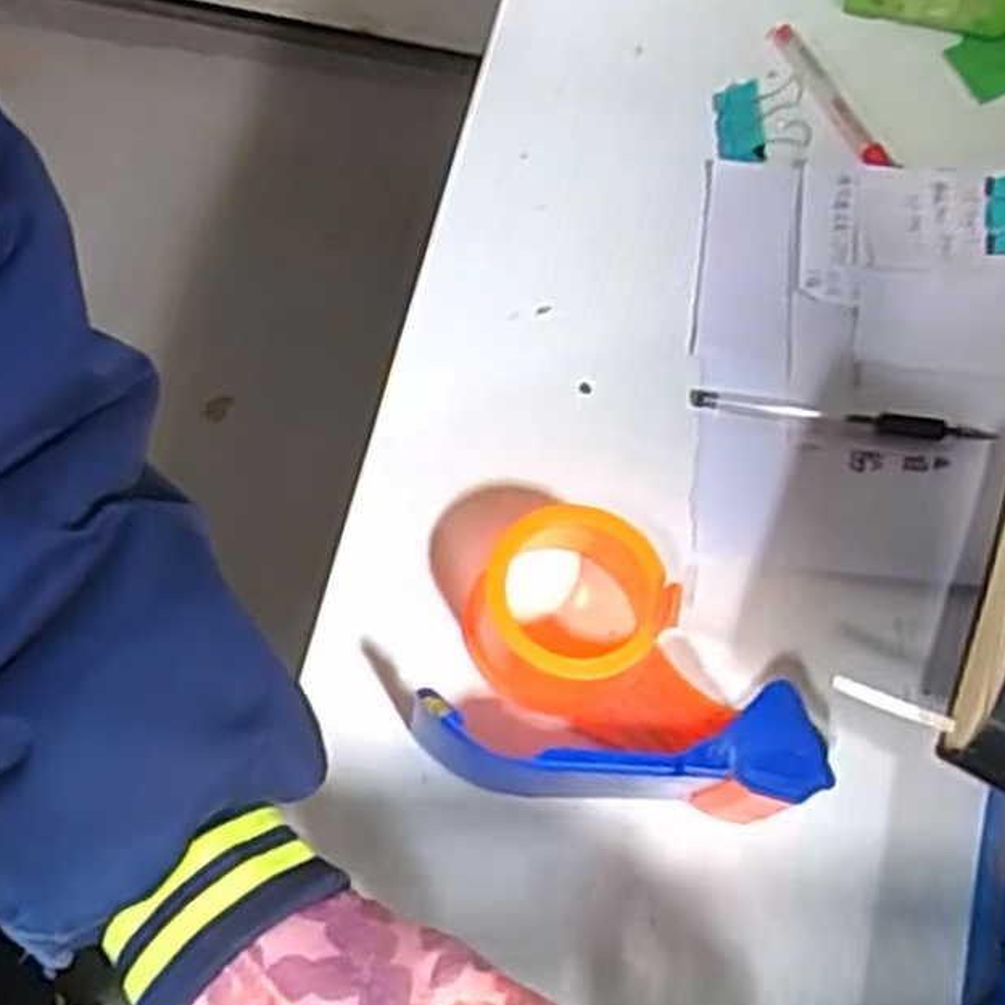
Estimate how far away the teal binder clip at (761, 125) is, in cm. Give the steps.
Edge pixels: (711, 127), (810, 127)
Real size parallel to the image plane ≈ 5.2 cm
Size in the image = 810 − 711 = 99 px
Focal length ≈ 1200 px
Depth = focal length × real size ÷ size in the image = 1200 × 5.2 ÷ 99 = 63.0 cm
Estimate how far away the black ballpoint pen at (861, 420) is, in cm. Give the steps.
Edge pixels: (690, 402), (995, 437)
Real size parallel to the image plane ≈ 14.7 cm
Size in the image = √((995 − 690)² + (437 − 402)²) = 307 px
Depth = focal length × real size ÷ size in the image = 1200 × 14.7 ÷ 307 = 57.5 cm
